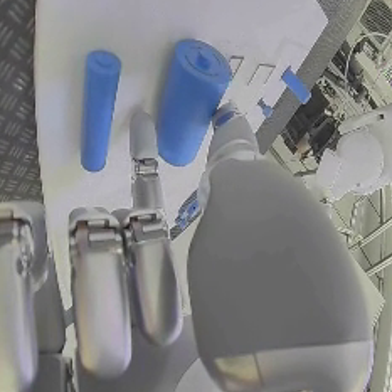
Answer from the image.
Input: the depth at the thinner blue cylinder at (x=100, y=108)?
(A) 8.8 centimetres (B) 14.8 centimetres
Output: A
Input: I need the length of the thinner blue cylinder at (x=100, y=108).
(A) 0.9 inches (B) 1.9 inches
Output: B
